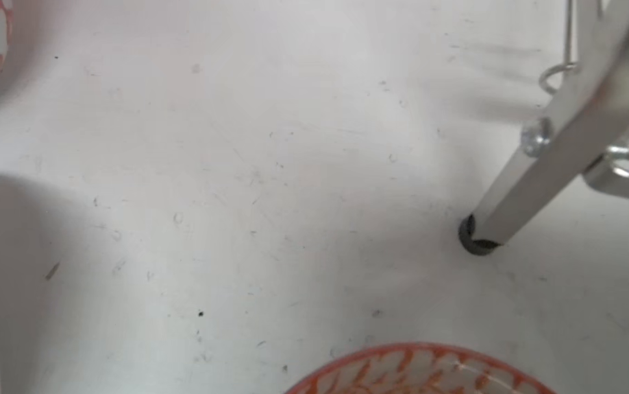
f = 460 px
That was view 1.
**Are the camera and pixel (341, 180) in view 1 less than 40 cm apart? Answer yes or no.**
Yes.

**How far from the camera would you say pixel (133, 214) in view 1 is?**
20.0 cm.

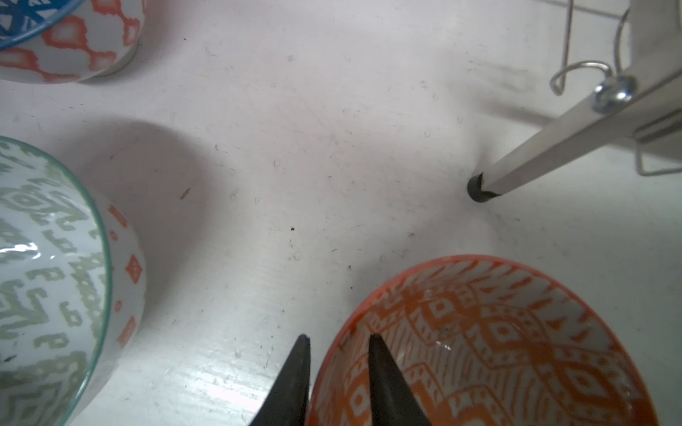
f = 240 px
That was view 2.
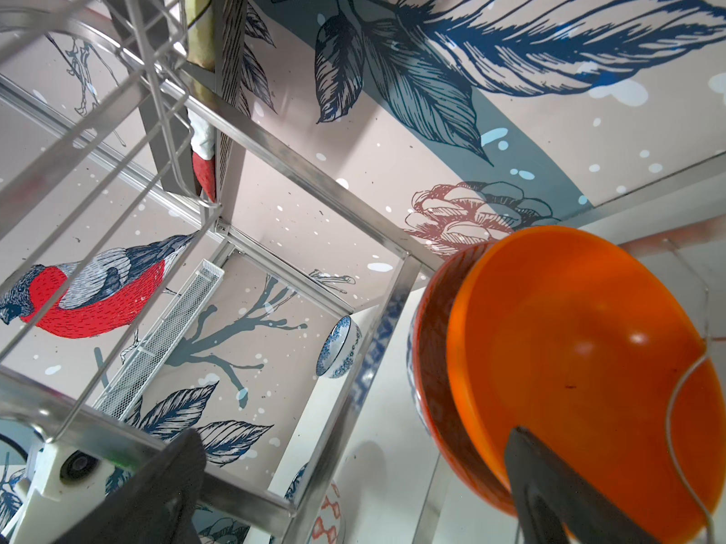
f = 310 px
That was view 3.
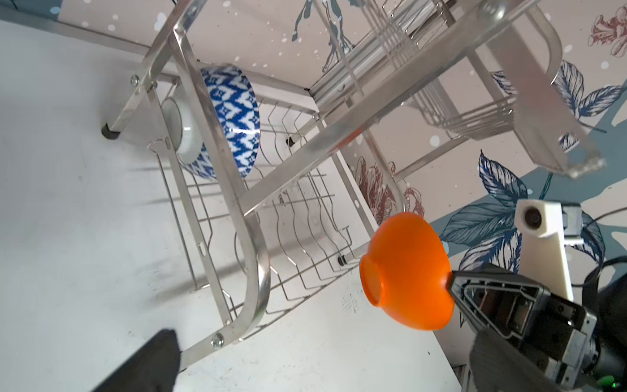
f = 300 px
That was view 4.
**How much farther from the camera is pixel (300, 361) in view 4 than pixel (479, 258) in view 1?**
19.5 cm.

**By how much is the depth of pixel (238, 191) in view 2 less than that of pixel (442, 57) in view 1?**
7.4 cm.

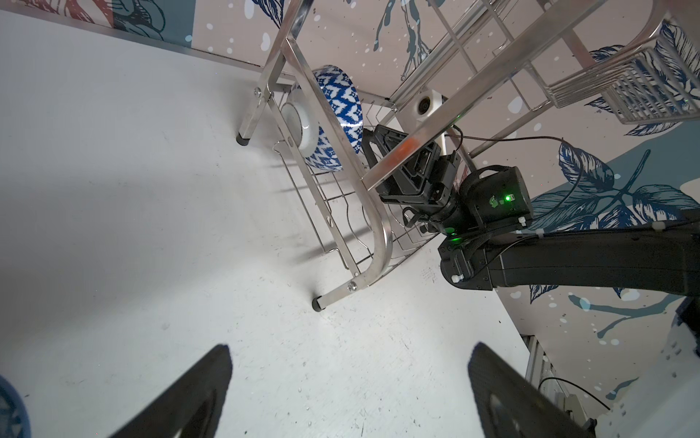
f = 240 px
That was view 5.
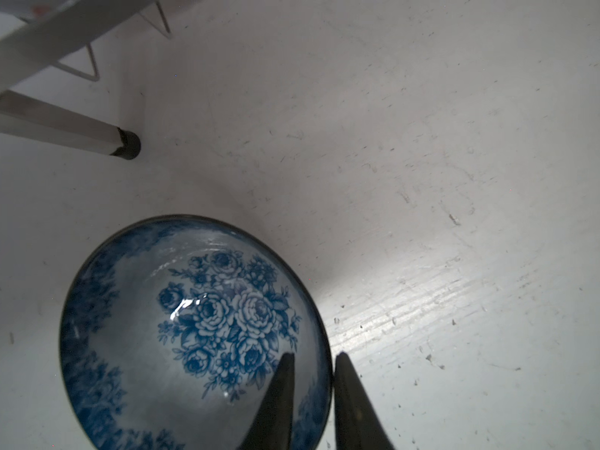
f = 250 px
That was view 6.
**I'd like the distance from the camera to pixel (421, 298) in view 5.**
43.0 cm.

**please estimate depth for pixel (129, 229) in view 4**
30.3 cm.

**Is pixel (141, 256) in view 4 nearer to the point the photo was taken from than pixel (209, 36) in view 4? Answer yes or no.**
Yes.

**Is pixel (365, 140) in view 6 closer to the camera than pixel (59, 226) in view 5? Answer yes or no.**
Yes.

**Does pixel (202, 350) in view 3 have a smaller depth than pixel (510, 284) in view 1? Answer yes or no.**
No.

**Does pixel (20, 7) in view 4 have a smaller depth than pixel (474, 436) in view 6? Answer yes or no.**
No.

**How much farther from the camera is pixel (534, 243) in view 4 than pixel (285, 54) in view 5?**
5.5 cm.

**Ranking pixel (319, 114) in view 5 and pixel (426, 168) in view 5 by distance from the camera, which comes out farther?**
Pixel (426, 168) in view 5.

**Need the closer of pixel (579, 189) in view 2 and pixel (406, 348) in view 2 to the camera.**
Pixel (406, 348) in view 2.

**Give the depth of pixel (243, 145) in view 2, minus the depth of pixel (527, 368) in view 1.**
-3.2 cm.

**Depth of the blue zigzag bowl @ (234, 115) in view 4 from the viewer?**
26.5 cm.

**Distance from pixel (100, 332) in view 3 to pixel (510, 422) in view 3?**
80.5 cm.

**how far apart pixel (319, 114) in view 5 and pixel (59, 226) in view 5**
22.3 cm.

